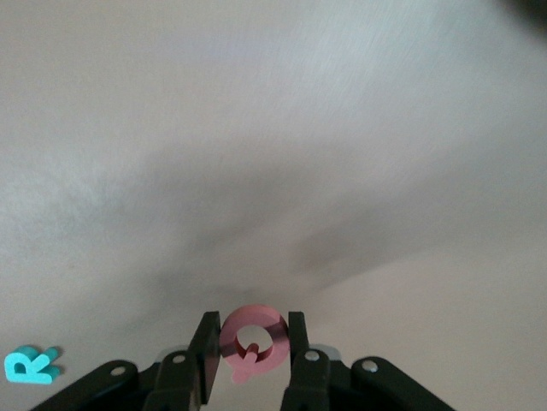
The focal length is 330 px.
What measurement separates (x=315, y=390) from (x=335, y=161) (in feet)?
0.450

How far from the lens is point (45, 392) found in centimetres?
25.2

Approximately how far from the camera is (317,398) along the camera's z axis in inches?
3.44

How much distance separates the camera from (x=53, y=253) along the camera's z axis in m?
0.222

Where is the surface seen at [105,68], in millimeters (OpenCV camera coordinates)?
(-99, -80, 191)

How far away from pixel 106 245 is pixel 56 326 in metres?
0.078

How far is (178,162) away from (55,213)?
0.090 m

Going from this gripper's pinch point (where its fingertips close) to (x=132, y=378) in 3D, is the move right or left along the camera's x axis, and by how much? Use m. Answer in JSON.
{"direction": "left", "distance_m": 0.036}

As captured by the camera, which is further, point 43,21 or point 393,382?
point 43,21

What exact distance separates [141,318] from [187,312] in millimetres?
34

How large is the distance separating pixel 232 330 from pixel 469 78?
18.8cm

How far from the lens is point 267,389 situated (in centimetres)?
24.4

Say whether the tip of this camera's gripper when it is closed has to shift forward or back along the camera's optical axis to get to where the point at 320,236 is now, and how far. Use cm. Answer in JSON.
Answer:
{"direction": "forward", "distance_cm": 4.9}

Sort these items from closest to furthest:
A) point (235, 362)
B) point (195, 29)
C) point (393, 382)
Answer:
1. point (393, 382)
2. point (235, 362)
3. point (195, 29)

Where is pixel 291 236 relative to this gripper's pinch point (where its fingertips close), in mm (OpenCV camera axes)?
(21, -41, 50)

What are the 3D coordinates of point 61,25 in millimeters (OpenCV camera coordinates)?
(-121, -103, 186)

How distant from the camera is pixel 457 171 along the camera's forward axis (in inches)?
7.88

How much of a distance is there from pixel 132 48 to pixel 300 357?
18.5cm

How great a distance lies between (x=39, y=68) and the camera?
192mm

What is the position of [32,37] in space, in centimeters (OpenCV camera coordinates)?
(-13.9, -9.7, 18.8)

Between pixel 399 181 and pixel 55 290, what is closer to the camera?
pixel 399 181

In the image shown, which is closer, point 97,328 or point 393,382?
point 393,382

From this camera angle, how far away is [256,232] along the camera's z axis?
0.214 meters

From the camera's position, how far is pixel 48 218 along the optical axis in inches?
8.49

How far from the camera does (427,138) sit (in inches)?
7.70

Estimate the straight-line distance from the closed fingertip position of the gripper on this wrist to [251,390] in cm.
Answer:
11.2

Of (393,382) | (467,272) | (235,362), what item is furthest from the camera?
(467,272)
